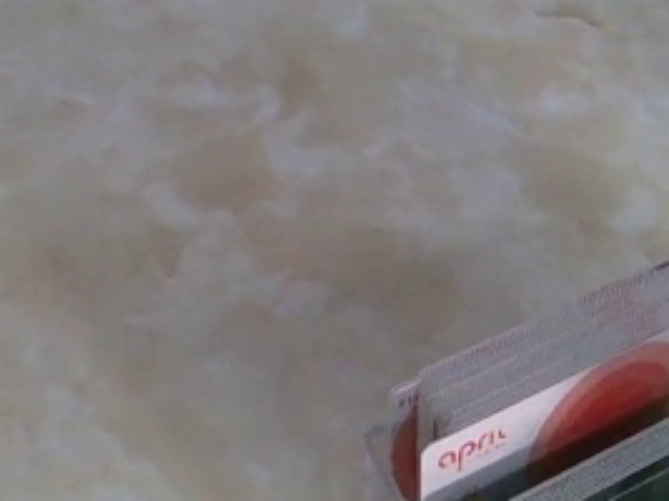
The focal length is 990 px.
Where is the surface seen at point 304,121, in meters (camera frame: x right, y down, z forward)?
(-0.013, -0.051, 0.392)

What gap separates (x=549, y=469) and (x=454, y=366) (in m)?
0.04

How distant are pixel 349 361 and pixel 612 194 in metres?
0.13

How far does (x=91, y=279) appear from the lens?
338 mm

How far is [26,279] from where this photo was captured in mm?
334

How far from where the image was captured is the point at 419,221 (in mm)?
372

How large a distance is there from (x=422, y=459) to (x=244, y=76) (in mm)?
211

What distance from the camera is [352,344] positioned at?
0.34 m

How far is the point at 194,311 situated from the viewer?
337 mm

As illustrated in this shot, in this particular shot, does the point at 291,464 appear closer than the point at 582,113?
Yes

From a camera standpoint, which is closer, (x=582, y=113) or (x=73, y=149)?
(x=73, y=149)

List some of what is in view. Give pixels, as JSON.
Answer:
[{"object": "clear rack", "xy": [397, 497]}]

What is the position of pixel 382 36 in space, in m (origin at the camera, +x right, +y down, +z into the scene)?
(0.019, -0.091, 0.425)

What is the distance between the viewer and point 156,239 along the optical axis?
35.1 centimetres

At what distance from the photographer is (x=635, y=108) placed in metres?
0.42

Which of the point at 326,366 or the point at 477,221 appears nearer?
the point at 326,366

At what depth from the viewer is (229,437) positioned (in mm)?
313

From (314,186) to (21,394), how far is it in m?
0.13
